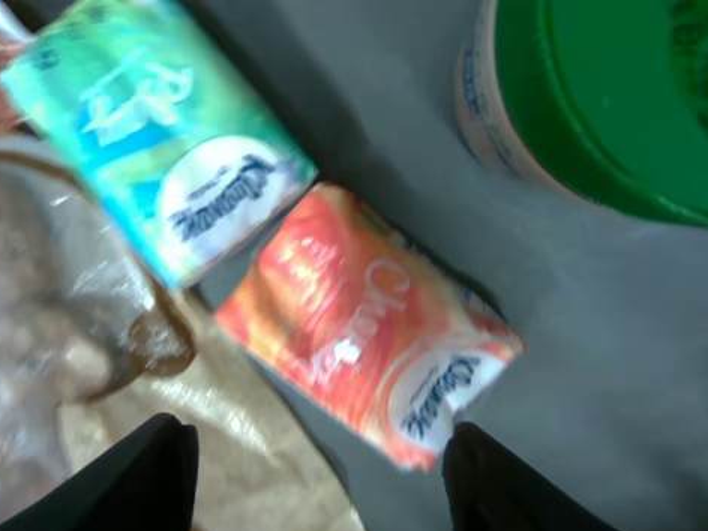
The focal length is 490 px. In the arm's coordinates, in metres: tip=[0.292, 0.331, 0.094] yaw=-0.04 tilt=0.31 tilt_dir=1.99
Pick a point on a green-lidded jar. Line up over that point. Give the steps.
Green-lidded jar: pixel (624, 95)
Going straight down, the gripper lands at: (331, 370)
Gap right in the picture ≈ 0.044 m
Gap up in the picture ≈ 0.062 m
Picture right, in the arm's axes = (cos(yaw), sin(yaw)) = (cos(-0.04), sin(-0.04)) = (0.999, -0.040)
Picture up, in the arm's axes = (-sin(yaw), cos(yaw)) = (0.040, 0.999)
Move = gap right × picture right + gap up × picture up = 0.044 × (0.999, -0.040) + 0.062 × (0.040, 0.999) = (0.046, 0.060) m
Target = tip + move = (0.292, 0.331) + (0.046, 0.060) = (0.338, 0.391) m
Distance to move = √(0.046² + 0.060²) = 0.076 m
Lined up to begin with (within 0.02 m)? 0.076 ≥ 0.02, so no
